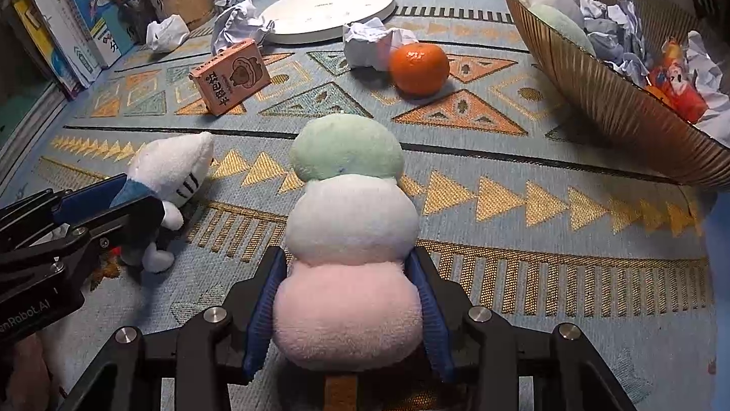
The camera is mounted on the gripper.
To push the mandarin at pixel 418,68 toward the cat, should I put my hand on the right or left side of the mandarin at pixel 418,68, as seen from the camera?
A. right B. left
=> A
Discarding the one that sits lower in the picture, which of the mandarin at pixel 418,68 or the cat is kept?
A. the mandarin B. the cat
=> A
